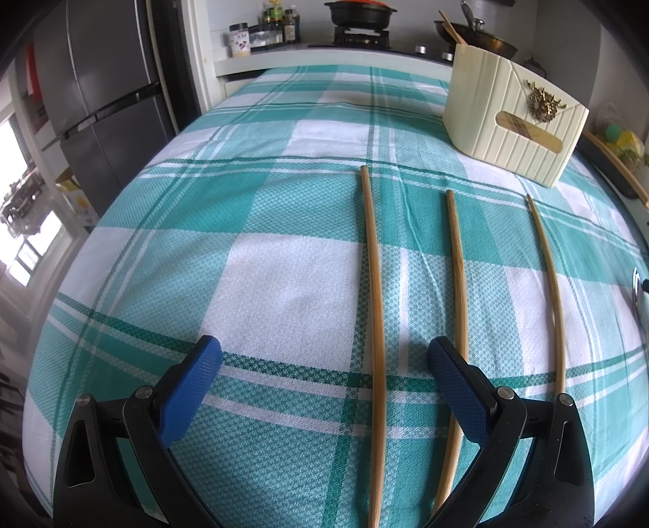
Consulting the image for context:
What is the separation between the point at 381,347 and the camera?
109 millimetres

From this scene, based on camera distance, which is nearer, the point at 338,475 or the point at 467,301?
the point at 338,475

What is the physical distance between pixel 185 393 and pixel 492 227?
216mm

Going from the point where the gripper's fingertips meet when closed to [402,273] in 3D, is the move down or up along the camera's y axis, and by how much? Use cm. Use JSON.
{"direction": "up", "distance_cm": 3.2}

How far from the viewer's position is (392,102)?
0.32m

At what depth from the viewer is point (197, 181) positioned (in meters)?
0.19

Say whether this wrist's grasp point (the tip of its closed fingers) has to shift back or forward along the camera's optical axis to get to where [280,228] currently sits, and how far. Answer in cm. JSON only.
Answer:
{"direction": "forward", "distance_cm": 2.6}

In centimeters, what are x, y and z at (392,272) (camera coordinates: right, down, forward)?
(3.9, 0.2, 13.5)

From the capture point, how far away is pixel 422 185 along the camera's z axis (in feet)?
0.61

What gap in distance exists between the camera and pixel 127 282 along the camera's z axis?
0.439 ft

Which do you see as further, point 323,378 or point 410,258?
point 410,258

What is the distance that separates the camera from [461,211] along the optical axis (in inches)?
6.66

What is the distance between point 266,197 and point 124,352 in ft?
0.47

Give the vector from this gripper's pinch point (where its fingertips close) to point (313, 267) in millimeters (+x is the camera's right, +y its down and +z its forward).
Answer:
(-5, -35, 8)

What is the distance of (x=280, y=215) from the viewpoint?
0.17m

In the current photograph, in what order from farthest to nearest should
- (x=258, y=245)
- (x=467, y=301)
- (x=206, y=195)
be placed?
(x=206, y=195), (x=258, y=245), (x=467, y=301)

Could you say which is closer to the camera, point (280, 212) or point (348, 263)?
point (348, 263)

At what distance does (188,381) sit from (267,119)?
30.2cm

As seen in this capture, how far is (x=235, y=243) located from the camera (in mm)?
150

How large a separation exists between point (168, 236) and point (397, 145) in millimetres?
223

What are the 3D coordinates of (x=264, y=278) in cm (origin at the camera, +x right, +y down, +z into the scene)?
(-3.2, 0.5, 13.5)

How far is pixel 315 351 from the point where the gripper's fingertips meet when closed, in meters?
0.02

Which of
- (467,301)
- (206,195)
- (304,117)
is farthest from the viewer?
(304,117)

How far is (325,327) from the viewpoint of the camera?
0.12 meters

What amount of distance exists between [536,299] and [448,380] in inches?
4.07

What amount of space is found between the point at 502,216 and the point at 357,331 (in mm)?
162

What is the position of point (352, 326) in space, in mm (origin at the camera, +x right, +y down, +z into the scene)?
(14, 28, 118)
